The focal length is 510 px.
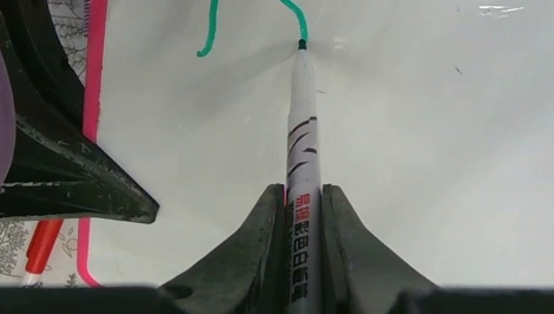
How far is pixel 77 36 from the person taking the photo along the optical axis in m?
0.331

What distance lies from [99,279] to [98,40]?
17.1 centimetres

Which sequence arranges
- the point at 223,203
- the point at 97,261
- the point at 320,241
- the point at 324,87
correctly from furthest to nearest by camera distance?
the point at 97,261 > the point at 223,203 > the point at 324,87 > the point at 320,241

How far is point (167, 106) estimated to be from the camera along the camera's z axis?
0.691 ft

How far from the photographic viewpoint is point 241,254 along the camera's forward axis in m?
0.094

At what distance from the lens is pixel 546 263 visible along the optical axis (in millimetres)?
253

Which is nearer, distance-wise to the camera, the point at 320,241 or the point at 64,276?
the point at 320,241

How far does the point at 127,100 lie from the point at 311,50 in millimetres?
80

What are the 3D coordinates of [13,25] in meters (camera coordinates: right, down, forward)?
(-0.103, -0.052, 0.202)

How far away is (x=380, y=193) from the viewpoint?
22.8 cm

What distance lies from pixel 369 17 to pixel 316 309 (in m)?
0.106

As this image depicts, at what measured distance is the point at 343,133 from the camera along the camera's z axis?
20.6 centimetres

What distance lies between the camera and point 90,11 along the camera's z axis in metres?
0.184

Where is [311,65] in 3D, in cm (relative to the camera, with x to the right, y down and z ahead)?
(1.2, -3.2, 17.6)

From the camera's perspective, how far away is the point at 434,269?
0.872ft

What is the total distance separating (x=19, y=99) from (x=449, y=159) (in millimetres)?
173

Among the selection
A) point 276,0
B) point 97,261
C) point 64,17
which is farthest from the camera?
point 64,17

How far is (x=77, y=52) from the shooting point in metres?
0.331

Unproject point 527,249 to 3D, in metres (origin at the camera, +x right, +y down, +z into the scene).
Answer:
(0.124, 0.046, 0.247)

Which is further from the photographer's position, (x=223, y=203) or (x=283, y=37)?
(x=223, y=203)

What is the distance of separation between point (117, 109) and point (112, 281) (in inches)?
5.45

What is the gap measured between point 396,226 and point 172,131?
11.3cm

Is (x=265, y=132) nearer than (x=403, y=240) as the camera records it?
Yes
